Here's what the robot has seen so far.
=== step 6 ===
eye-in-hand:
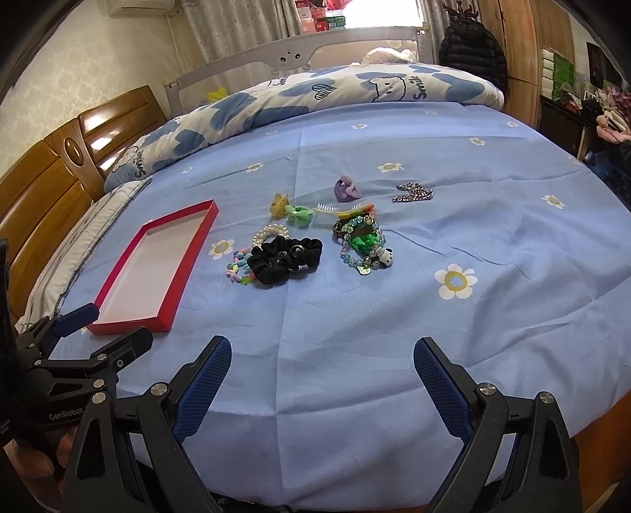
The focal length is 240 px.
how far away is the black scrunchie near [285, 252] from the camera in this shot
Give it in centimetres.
28.5
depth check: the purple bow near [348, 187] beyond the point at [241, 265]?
Yes.
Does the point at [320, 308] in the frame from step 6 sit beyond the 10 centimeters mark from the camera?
Yes.
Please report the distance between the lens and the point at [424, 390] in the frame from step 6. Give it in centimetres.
15.9
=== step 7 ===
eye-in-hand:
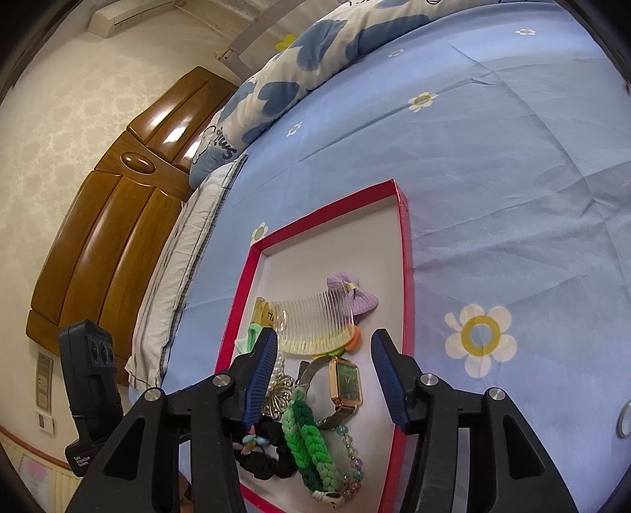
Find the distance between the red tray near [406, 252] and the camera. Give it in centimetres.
16.2
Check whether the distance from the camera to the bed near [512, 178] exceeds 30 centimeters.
No.
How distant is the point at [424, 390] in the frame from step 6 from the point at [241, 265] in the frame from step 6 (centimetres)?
26.3
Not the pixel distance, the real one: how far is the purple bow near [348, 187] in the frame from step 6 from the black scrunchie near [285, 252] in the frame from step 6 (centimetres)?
17.3
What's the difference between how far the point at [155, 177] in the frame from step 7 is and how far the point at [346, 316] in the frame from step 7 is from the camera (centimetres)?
66.0
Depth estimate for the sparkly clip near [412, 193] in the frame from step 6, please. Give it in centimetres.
36.1
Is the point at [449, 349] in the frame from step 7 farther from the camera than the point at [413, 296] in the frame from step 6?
No.
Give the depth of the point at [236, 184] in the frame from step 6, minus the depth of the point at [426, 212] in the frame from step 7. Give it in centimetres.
32.4
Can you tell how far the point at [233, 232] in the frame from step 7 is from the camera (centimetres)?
47.3
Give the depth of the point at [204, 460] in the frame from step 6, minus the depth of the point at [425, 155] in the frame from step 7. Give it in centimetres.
-6.8
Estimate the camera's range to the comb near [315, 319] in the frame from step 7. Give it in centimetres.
21.5
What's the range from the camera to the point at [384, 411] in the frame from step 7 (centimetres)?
13.7
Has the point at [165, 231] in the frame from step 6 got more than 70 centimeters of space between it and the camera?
No.
